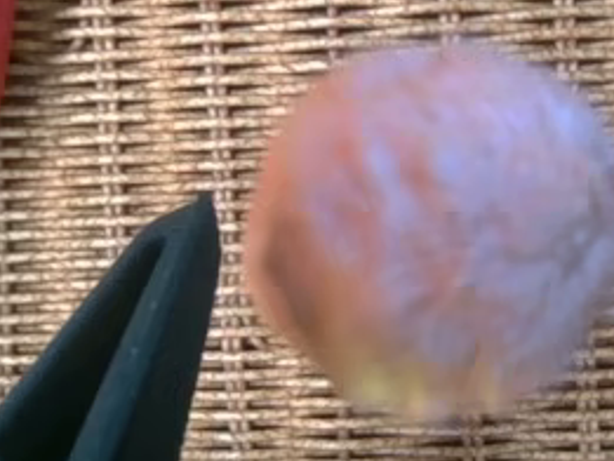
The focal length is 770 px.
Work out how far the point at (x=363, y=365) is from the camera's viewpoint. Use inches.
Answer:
7.4 inches
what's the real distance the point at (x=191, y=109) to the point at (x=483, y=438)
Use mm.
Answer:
110 millimeters
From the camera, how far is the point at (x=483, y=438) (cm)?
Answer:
18.5 centimeters
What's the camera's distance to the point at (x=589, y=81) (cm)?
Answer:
18.3 centimeters
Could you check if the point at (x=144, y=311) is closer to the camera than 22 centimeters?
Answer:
yes
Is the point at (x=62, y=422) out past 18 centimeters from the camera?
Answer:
no
